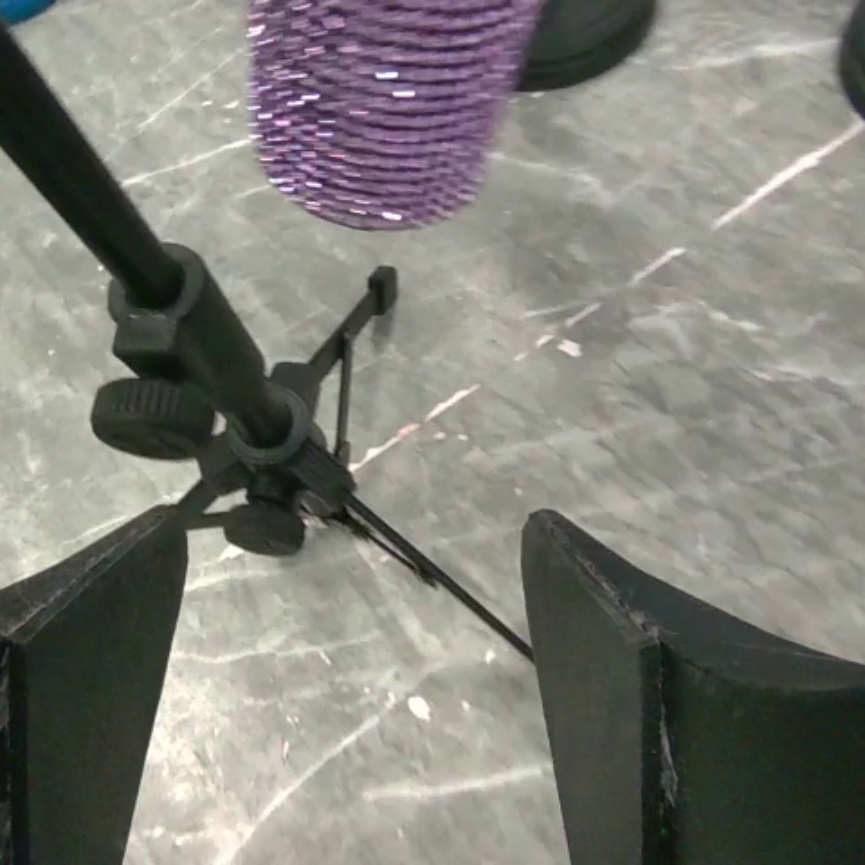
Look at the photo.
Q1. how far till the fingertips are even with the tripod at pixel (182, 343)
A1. 0.7 inches

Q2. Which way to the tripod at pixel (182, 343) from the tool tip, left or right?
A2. Left

